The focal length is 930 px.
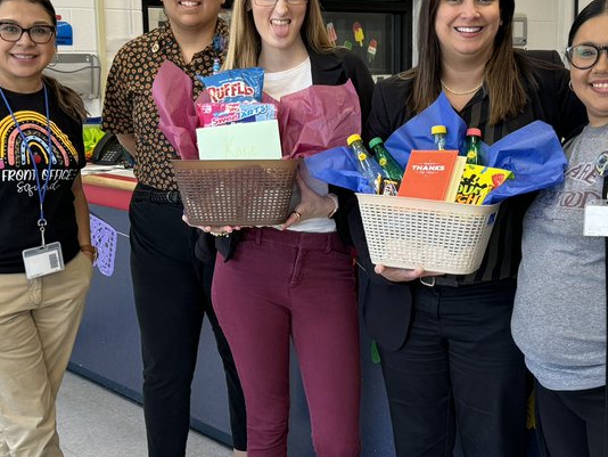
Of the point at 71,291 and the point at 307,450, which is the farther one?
the point at 307,450

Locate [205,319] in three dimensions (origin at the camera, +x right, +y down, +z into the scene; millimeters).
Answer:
(-332, 306, 3155)

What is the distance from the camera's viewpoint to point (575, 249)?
1.64 meters

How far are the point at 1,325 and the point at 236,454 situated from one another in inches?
35.4

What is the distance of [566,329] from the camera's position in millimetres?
1647

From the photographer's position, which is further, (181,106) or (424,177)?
(181,106)

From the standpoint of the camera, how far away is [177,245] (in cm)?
239

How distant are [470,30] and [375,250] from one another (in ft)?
1.53

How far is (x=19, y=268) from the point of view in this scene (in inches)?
85.4

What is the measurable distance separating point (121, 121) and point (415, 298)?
1040 millimetres

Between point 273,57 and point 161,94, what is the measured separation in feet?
0.93

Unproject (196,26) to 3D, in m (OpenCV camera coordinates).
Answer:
(-0.27, -0.51, 2.33)

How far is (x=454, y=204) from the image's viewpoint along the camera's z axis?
1.60 m

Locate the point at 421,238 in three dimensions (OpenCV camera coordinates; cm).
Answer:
(21, 2, 166)

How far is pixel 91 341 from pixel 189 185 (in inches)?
85.5

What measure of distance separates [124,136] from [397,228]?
1.11 m

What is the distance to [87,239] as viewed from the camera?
2.36 meters

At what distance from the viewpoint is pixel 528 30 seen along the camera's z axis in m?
6.26

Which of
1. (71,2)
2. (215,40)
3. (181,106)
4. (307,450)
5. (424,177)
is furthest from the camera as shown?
(71,2)

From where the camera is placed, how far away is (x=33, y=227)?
7.13 ft

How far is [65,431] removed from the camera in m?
3.40

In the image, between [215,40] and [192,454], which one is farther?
[192,454]

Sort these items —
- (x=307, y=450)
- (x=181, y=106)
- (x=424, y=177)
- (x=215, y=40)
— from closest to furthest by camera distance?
(x=424, y=177) → (x=181, y=106) → (x=215, y=40) → (x=307, y=450)
